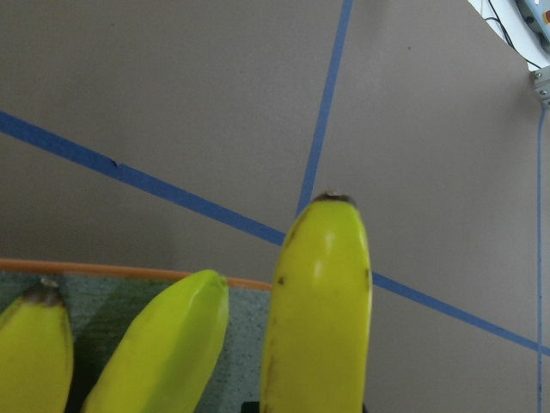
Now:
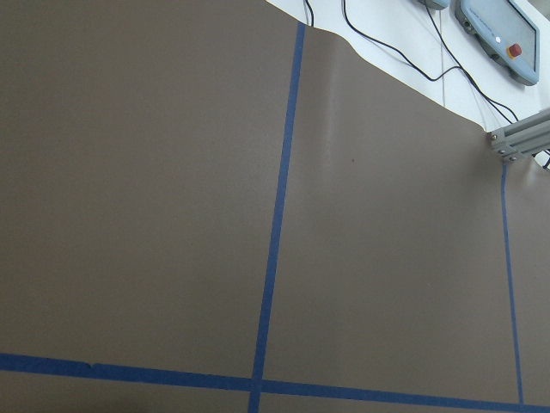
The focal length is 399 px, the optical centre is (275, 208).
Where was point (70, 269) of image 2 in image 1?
[103, 48]
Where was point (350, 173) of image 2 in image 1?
[405, 59]
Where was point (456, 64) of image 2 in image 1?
[496, 16]
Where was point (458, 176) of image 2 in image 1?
[502, 103]
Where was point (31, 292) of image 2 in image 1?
[54, 57]
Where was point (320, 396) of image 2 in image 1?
hidden
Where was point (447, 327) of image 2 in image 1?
[480, 247]
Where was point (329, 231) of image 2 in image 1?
[380, 110]
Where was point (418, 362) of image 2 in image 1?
[452, 274]
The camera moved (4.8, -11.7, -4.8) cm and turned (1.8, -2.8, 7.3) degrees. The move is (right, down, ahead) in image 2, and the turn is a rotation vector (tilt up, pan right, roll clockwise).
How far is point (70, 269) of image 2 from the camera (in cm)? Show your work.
In image 1: (103, 48)
Lens distortion: small
Without the rotation = (103, 48) rotated by (-1.8, 2.8, -7.3) degrees = (110, 87)
Shift in y = 87 − 269 = -182 px
Pixels from centre = 87 − 208 = -121 px
Depth = (focal length × move down − pixels from centre × move ahead) / shift = (399 × (-11.7) − (-121) × (-4.8)) / (-182) = (-4668.3 − 580.8) / (-182) = -5249.1 / (-182) = 28.8 cm
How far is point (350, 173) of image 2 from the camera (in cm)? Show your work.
In image 1: (405, 59)
Lens distortion: small
Without the rotation = (405, 59) rotated by (-1.8, 2.8, -7.3) degrees = (406, 54)
Shift in y = 54 − 173 = -119 px
Pixels from centre = 54 − 208 = -154 px
Depth = (focal length × move down − pixels from centre × move ahead) / shift = (399 × (-11.7) − (-154) × (-4.8)) / (-119) = (-4668.3 − 739.2) / (-119) = -5407.5 / (-119) = 45.4 cm
